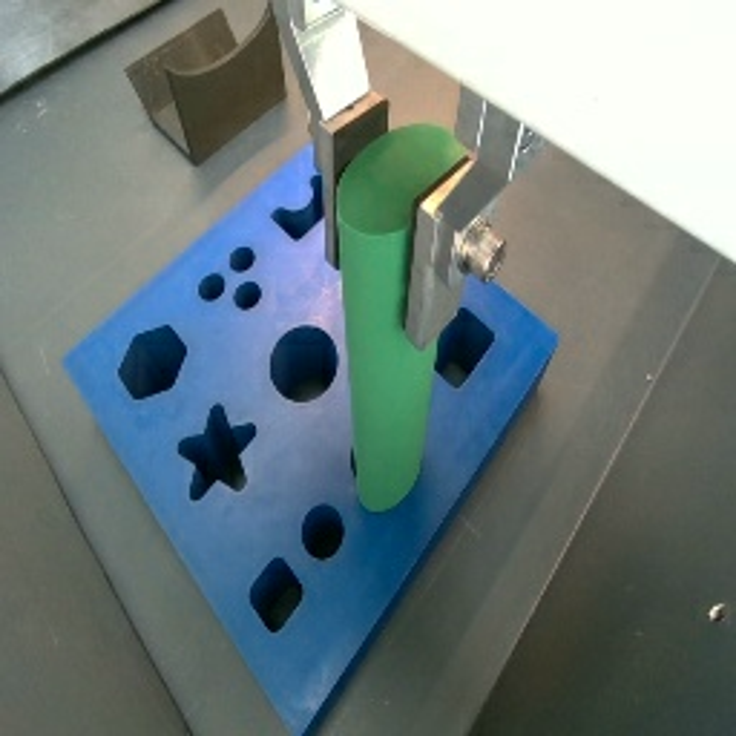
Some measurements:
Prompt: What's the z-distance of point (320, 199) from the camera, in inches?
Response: 14.6

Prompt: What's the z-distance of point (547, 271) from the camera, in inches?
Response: 14.7

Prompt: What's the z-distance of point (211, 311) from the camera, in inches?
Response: 11.9

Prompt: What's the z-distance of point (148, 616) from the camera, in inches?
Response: 10.7

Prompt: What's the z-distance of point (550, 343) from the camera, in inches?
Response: 11.2

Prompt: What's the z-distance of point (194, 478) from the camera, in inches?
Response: 10.1

